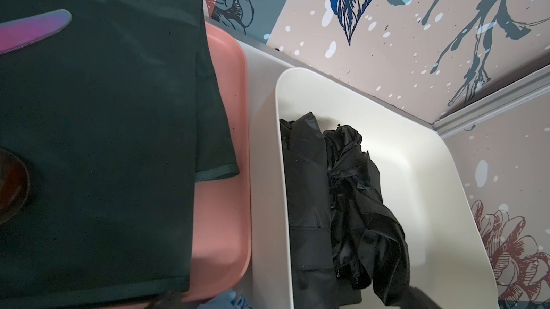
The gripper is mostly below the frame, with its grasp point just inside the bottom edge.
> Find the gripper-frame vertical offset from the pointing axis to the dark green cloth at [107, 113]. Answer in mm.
up by 40 millimetres
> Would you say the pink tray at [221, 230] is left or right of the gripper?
left
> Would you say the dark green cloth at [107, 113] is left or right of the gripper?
left
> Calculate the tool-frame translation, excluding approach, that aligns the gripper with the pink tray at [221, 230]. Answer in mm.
left by 64 millimetres and down by 55 millimetres
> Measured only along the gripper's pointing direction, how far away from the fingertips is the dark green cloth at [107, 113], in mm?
118 millimetres
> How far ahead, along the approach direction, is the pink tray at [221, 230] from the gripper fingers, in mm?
101 millimetres
